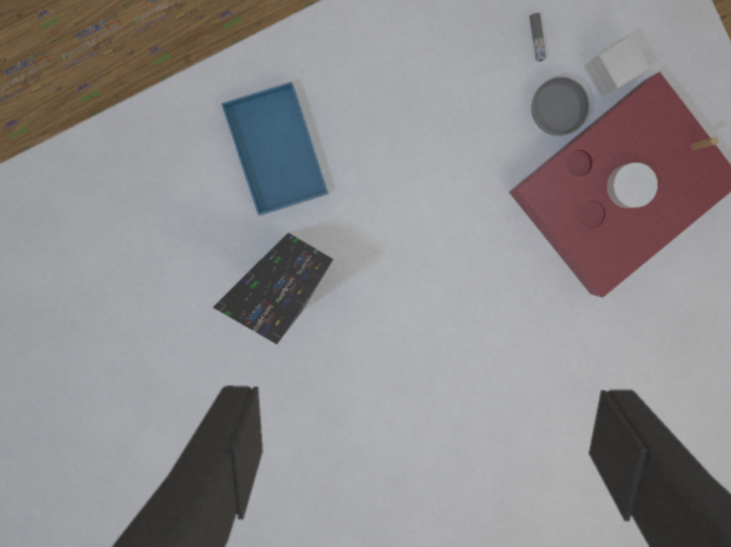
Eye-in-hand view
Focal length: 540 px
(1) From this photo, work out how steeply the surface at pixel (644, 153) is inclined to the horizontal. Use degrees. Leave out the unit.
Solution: 0
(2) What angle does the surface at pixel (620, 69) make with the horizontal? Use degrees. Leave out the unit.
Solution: 0
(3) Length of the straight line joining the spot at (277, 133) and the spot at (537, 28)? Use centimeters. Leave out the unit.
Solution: 27.4
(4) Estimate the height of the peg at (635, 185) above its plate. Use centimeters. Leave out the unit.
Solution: 1.5
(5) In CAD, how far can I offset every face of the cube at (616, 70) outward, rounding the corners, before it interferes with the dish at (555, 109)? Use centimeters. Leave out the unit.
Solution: 1.8
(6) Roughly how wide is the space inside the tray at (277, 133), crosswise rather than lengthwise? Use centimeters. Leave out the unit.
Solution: 6.7
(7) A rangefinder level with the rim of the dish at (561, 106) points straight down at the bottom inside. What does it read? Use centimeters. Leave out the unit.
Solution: 1.2
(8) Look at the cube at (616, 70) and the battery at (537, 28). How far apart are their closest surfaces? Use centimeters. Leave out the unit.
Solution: 3.9
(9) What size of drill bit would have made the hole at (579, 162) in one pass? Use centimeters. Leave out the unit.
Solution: 2.5
